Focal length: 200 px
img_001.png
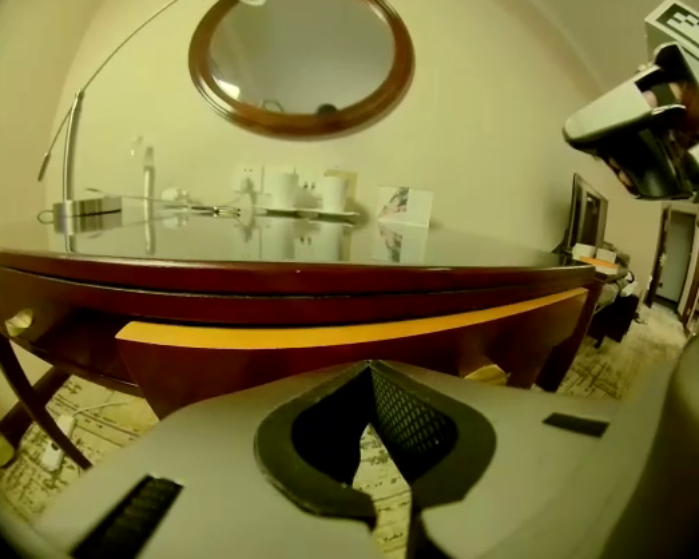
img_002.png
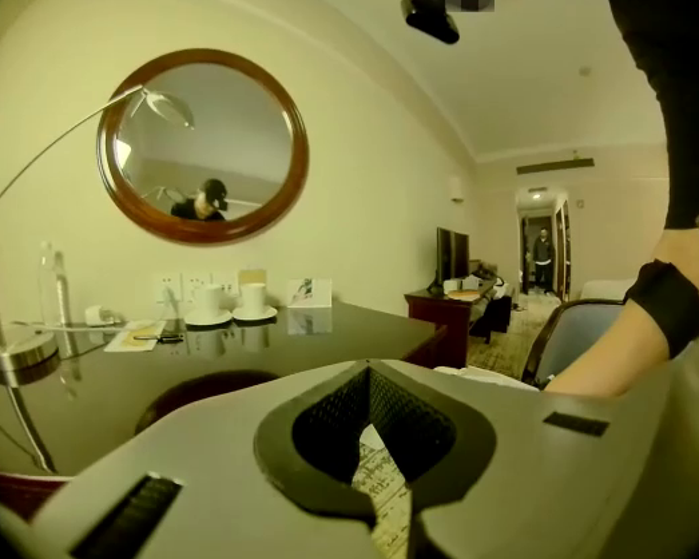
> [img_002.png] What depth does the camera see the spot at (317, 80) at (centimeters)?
Depth: 77.3 centimetres.
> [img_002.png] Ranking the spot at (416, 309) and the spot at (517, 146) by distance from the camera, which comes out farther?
The spot at (517, 146) is the more distant one.
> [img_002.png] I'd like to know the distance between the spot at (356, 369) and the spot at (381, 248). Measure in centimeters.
approx 113.1 centimetres
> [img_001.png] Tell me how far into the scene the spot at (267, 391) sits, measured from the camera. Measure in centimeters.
8.1 centimetres.
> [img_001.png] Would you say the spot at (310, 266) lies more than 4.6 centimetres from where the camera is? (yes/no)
Yes.
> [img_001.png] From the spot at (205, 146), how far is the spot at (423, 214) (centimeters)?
71.1 centimetres
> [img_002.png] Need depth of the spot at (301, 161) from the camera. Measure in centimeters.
Approximately 78.6 centimetres.
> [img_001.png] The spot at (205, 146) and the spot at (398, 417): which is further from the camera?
Probably the spot at (205, 146).
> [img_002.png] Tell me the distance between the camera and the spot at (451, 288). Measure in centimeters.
Roughly 124.8 centimetres.
